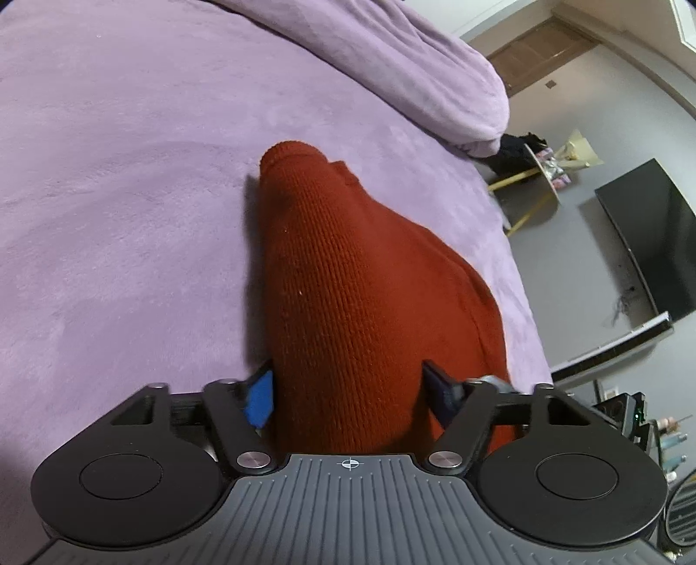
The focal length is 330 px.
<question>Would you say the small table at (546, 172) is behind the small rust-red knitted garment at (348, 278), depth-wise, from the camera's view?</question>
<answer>yes</answer>
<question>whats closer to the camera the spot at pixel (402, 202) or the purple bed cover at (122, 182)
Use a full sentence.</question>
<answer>In this photo, of the spot at pixel (402, 202) and the purple bed cover at (122, 182), the one closer to the camera is the purple bed cover at (122, 182).</answer>
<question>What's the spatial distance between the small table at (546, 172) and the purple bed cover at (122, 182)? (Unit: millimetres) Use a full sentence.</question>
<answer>distance from the small table at (546, 172) to the purple bed cover at (122, 182) is roughly 2047mm</answer>
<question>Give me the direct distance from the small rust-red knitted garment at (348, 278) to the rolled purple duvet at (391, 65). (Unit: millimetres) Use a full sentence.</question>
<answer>The Euclidean distance from the small rust-red knitted garment at (348, 278) to the rolled purple duvet at (391, 65) measures 503mm.</answer>
